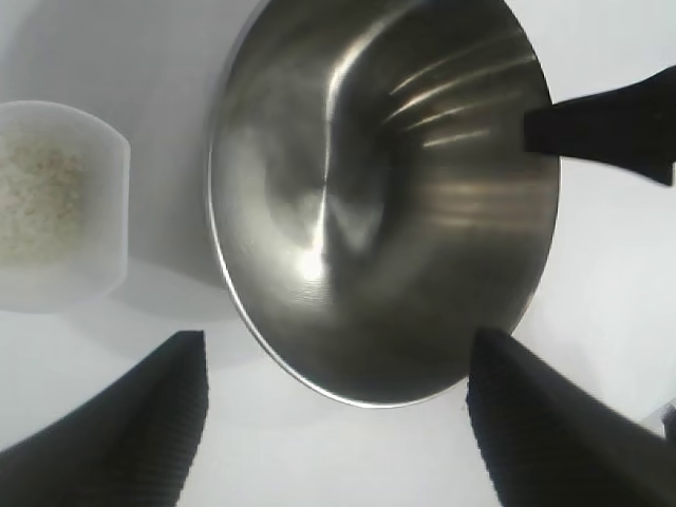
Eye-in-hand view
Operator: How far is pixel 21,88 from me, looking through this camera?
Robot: About 25.2 centimeters.
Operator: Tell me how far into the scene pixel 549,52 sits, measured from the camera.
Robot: Estimated at 40.6 centimeters.
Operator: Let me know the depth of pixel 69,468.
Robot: I'd estimate 6.9 centimeters.
